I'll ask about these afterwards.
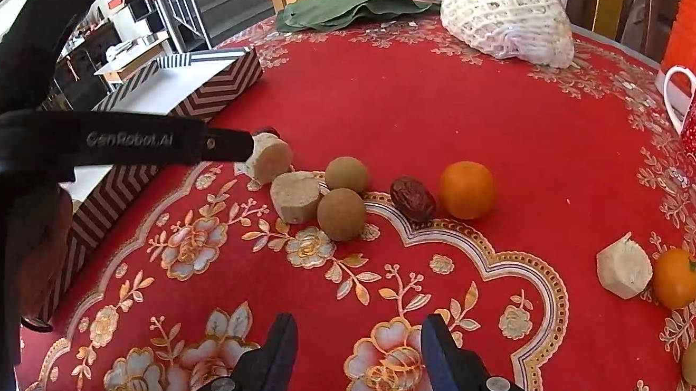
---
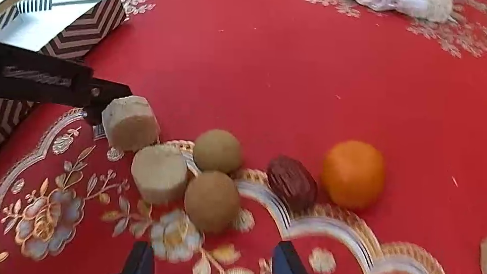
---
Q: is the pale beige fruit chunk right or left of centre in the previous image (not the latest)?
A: right
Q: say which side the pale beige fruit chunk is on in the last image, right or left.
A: left
